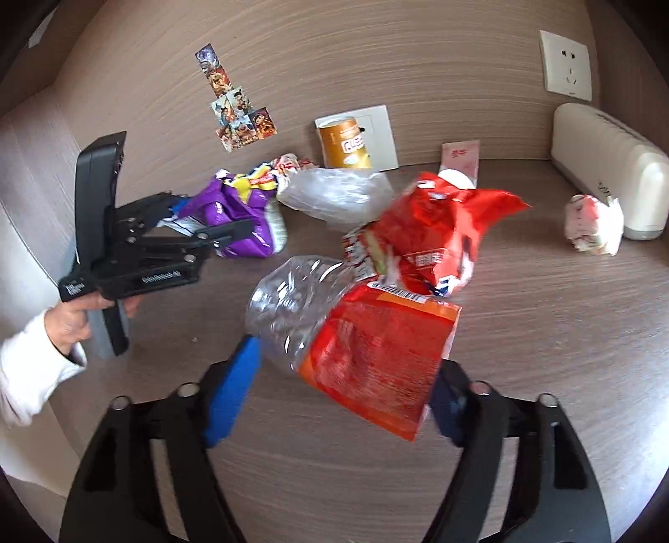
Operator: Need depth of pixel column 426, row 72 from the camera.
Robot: 20.0 cm
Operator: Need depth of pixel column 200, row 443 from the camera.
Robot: 4.9 cm
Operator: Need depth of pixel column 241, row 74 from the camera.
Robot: 22.6 cm
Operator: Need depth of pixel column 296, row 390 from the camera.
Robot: 14.0 cm
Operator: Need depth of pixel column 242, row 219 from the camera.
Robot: 20.6 cm
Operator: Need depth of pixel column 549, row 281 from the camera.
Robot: 13.2 cm
